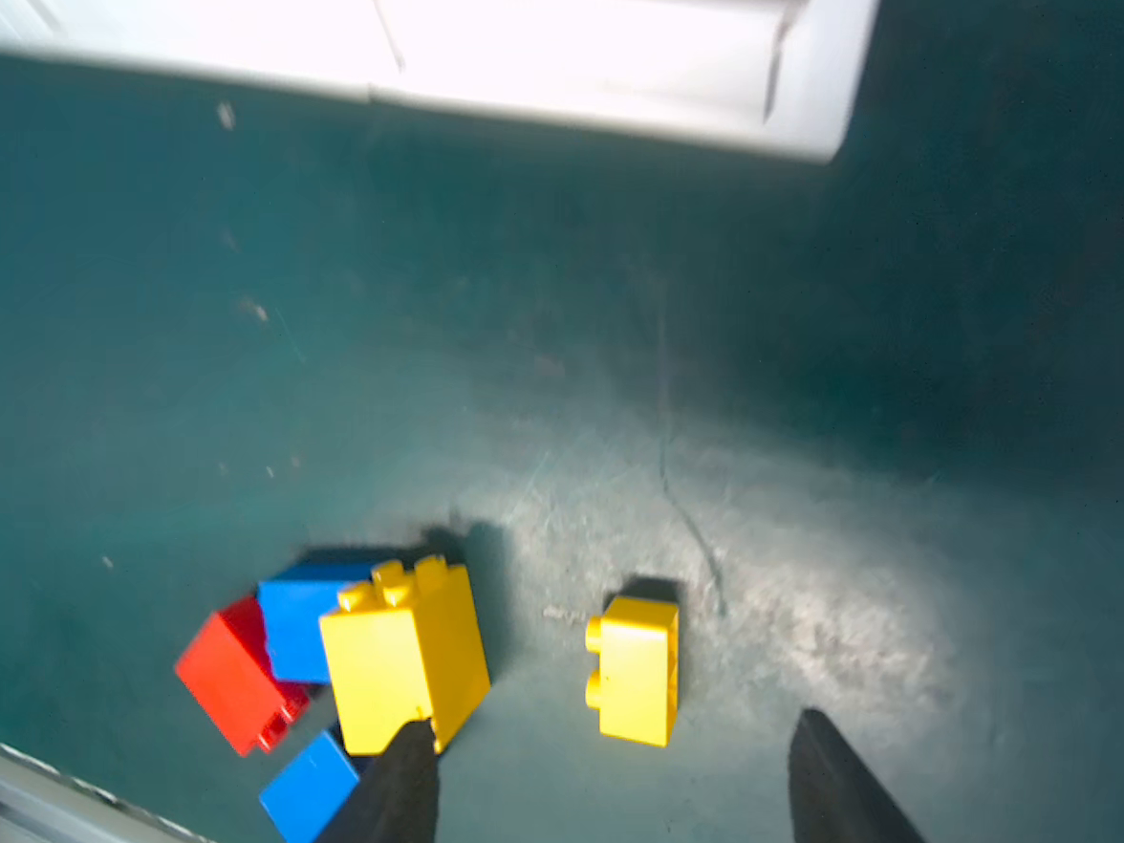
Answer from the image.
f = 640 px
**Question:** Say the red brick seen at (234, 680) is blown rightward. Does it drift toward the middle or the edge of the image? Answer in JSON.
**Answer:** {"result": "the middle"}

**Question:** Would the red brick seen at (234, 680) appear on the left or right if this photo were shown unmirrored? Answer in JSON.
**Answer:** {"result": "left"}

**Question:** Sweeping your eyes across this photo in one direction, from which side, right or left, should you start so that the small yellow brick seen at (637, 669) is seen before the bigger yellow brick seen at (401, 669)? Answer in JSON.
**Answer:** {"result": "right"}

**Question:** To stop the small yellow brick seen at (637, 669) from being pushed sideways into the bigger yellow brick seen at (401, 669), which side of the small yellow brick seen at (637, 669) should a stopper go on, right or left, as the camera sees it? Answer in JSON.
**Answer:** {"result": "left"}

